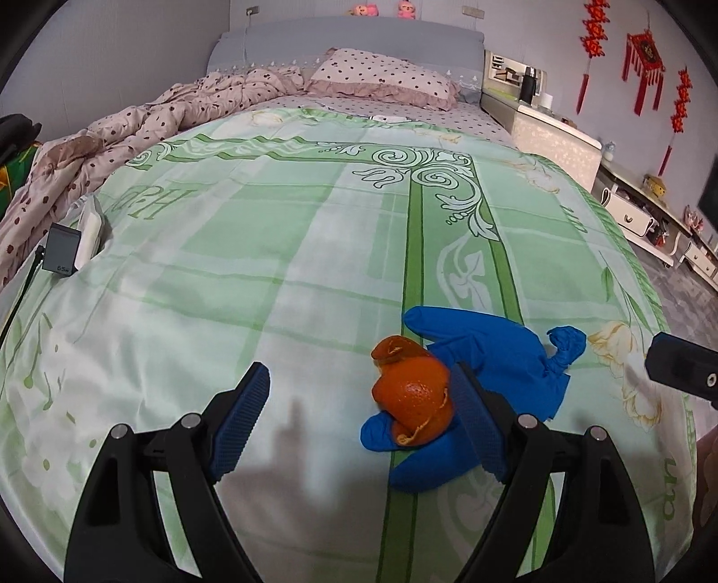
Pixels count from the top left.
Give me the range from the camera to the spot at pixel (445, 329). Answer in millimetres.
It's 170 mm away.
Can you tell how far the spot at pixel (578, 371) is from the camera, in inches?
6.0 in from the camera.
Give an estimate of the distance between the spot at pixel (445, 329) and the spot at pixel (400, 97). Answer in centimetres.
The distance is about 133.6 cm.
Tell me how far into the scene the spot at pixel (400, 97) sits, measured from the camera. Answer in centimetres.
Depth: 108.6 cm.
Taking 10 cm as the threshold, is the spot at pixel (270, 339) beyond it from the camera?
yes
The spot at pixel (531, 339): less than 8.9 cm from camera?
no
